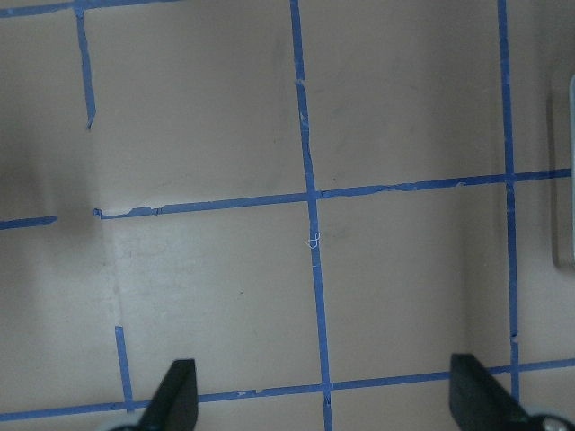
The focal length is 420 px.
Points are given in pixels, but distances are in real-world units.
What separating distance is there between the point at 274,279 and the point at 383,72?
0.896 feet

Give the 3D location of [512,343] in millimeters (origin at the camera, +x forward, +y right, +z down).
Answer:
(516, 276, 159)

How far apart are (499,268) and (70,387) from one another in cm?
54.5

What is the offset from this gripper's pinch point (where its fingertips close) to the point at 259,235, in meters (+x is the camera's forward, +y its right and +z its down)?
(0.336, -0.048, -0.034)

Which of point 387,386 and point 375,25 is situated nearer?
point 375,25

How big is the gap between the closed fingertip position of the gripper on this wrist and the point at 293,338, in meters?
0.362

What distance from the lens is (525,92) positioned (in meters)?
0.484

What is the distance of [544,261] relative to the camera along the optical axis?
50.6cm

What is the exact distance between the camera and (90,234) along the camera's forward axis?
49.3 centimetres

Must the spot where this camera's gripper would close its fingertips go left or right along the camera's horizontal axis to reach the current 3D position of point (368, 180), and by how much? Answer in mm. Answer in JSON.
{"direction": "right", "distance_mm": 82}

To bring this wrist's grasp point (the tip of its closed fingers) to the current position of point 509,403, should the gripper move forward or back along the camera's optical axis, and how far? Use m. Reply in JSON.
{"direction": "back", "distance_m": 0.048}

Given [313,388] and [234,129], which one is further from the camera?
[313,388]

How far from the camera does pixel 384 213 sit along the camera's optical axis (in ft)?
1.628

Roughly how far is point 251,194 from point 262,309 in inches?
5.51

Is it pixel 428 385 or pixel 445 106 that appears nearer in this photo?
pixel 445 106

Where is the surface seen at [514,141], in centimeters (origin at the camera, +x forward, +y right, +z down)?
(49.0, 26.4, -8.7)

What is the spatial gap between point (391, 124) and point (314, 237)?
15.9cm

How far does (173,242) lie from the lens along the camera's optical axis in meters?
0.496

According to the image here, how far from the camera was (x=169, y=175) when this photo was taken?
1.598 feet

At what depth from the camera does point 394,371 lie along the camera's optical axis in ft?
1.698

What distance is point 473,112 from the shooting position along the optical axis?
19.12 inches

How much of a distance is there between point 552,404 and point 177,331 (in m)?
0.479

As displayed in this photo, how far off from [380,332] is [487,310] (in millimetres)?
134

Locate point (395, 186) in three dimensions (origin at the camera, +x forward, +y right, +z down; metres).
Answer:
(0.493, 0.125, -0.035)

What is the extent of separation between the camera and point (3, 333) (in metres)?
0.503
